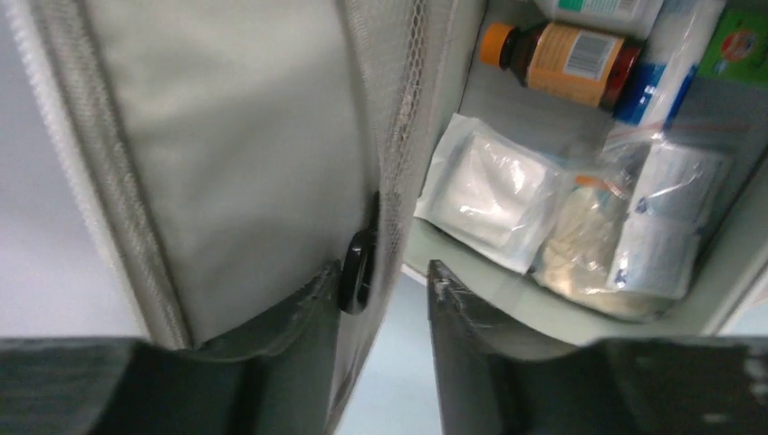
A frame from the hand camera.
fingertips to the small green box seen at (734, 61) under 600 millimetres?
Yes
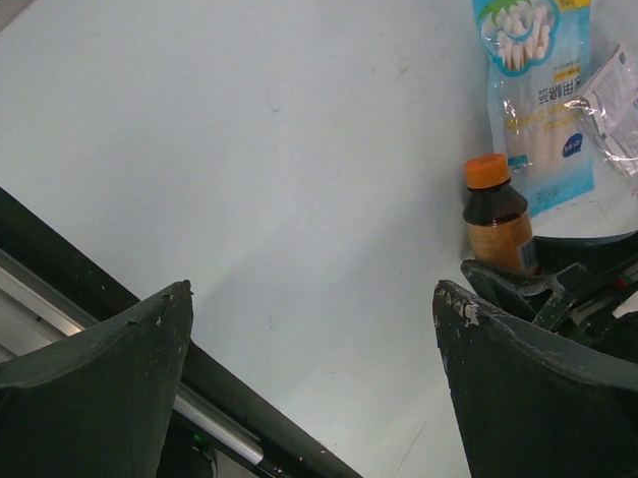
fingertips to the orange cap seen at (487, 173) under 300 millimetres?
Yes
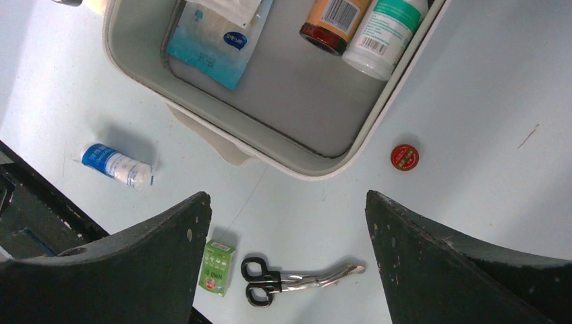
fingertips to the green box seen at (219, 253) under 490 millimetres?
Yes
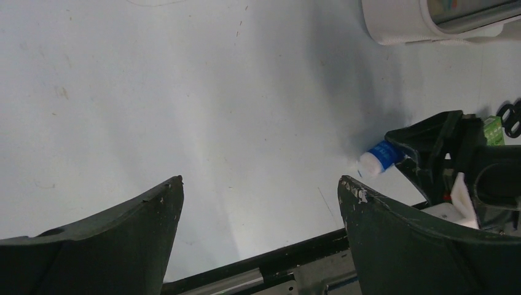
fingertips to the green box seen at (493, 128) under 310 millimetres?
No
